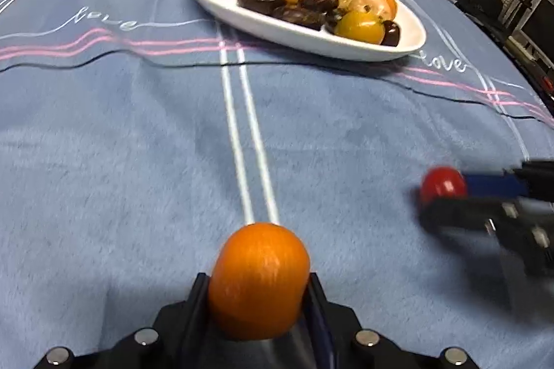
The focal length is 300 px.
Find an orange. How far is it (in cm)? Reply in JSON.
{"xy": [262, 267], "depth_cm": 9.7}
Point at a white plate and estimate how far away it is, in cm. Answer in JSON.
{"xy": [319, 43], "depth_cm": 19.6}
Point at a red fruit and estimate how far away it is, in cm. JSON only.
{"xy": [442, 180], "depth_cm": 14.5}
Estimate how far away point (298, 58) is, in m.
0.225
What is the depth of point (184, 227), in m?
0.139
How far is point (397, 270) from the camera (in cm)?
14.5
